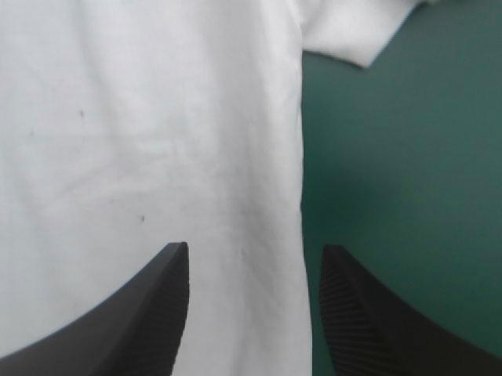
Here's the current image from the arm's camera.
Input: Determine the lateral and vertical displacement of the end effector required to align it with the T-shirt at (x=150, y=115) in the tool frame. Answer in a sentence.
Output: The move is 4.5 centimeters to the left and 3.5 centimeters up.
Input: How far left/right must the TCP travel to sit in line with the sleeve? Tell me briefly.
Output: From here, 3.9 centimeters to the right.
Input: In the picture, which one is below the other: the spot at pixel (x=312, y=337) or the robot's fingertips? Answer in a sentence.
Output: The spot at pixel (x=312, y=337) appears below the robot's fingertips in the picture.
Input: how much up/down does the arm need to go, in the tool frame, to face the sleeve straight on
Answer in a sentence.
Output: That's 7.0 centimeters up, gripper frame.
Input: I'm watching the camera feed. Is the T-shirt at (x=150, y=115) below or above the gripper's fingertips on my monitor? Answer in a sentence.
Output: The T-shirt at (x=150, y=115) appears above the gripper's fingertips in the photo.
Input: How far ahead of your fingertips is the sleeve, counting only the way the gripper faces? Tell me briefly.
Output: Around 6.5 centimeters forward.
